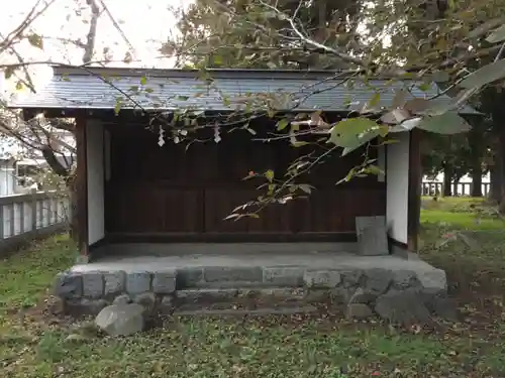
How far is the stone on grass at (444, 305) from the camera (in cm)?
547.7
